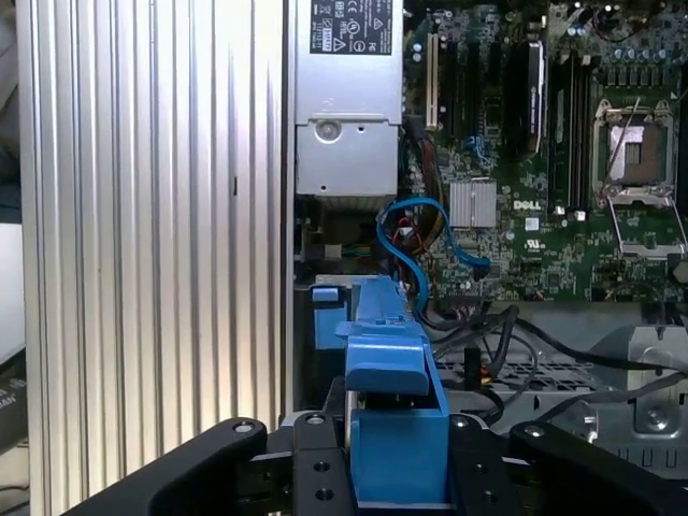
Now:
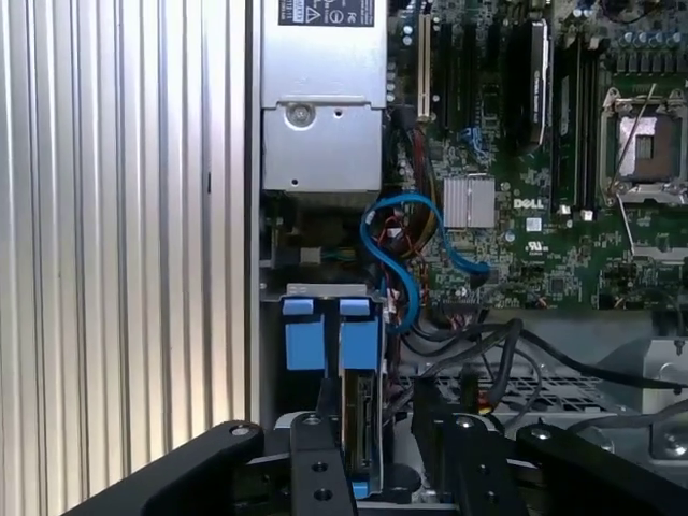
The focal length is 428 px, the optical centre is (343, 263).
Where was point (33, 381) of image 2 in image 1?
[76, 366]
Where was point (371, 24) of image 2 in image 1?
[389, 52]
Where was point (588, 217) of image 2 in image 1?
[581, 217]
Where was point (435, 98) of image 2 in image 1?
[442, 109]
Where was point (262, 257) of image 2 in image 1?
[295, 252]
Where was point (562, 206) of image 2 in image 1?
[558, 208]
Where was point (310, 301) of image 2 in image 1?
[335, 290]
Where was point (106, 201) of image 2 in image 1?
[142, 202]
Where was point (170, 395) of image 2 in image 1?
[200, 379]
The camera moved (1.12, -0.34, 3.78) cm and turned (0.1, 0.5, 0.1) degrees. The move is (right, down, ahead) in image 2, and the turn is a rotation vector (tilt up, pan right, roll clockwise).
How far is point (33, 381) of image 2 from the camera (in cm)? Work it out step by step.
In image 1: (76, 366)
Lens distortion: small
Corrected for the turn = (76, 366) rotated by (-0.1, -0.5, -0.1) degrees = (71, 368)
Parallax in x = 71 - 33 = 38 px
Pixels from centre = 71 - 343 = -272 px
Depth = (focal length × move right - pixels from centre × move ahead) / parallax = (428 × 1.12 - (-272) × 3.78) / 38 = (479.36 - (-1028.16)) / 38 = 1507.52 / 38 = 39.7 cm
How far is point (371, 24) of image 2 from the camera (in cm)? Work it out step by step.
In image 1: (389, 52)
Lens distortion: small
Corrected for the turn = (389, 52) rotated by (-0.1, -0.5, -0.1) degrees = (385, 53)
Parallax in y = 53 - 24 = 29 px
Pixels from centre = 53 - 263 = -210 px
Depth = (focal length × move down - pixels from centre × move ahead) / parallax = (428 × (-0.34) - (-210) × 3.78) / 29 = (-145.52 - (-793.8)) / 29 = 648.28 / 29 = 22.4 cm
